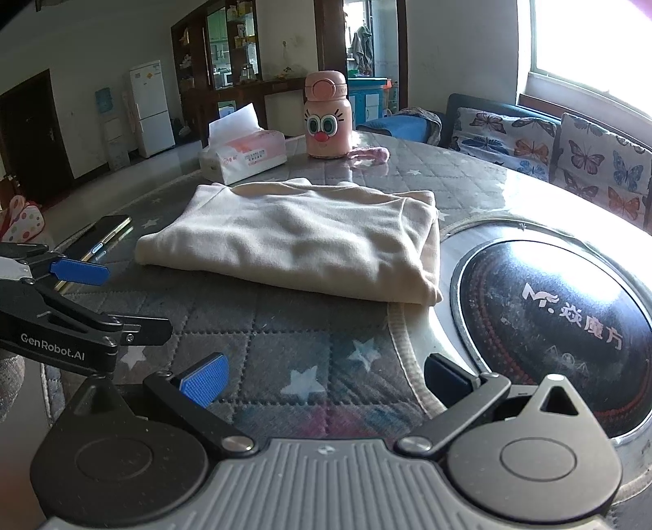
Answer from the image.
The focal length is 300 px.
Does pixel [257, 43] appear deeper in the image than pixel [299, 298]? Yes or no?
Yes
Give the depth of pixel [372, 164] relative to the camera. (Unit: inches) Digits only.
17.9
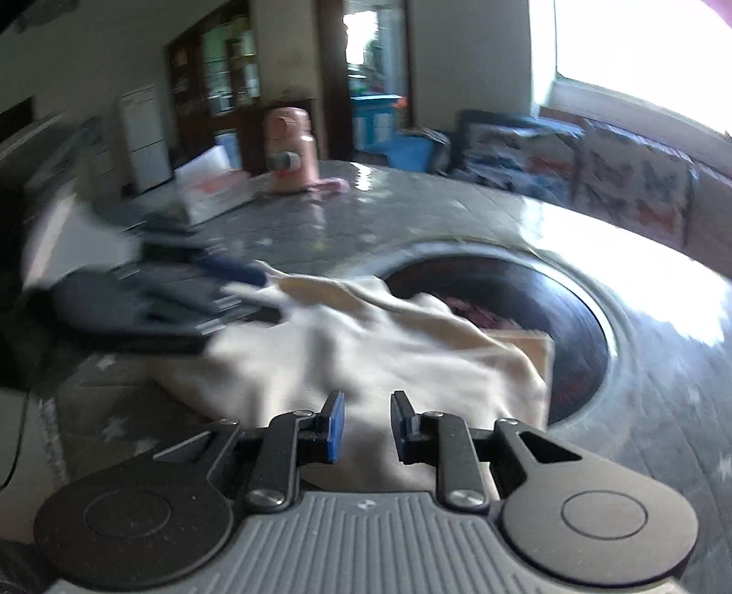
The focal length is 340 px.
Does pixel [491, 219] appear deeper in the image than pixel [114, 458]? Yes or no?
Yes
Give the depth of pixel [458, 291] relative to the camera. (Unit: inches) Digits only.
12.3
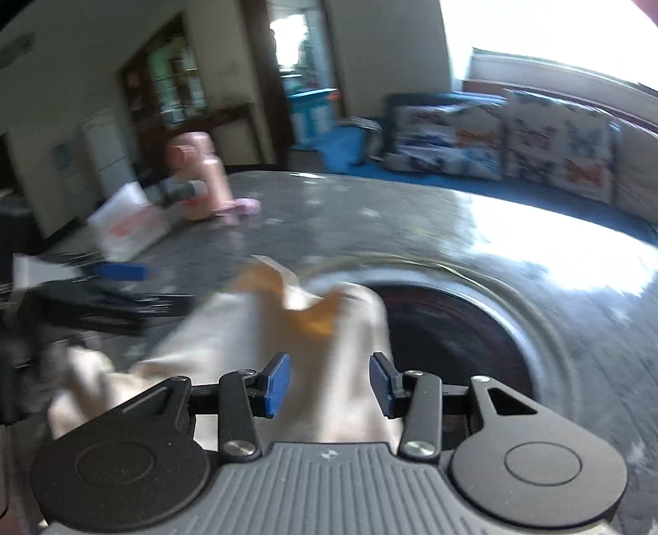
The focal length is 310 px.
Does pixel [230, 326] appear deeper in the image than pixel [318, 183]? Yes or no?
No
Give the depth of pixel [99, 173] relative to the camera. (Unit: inches) Digits only.
124.1
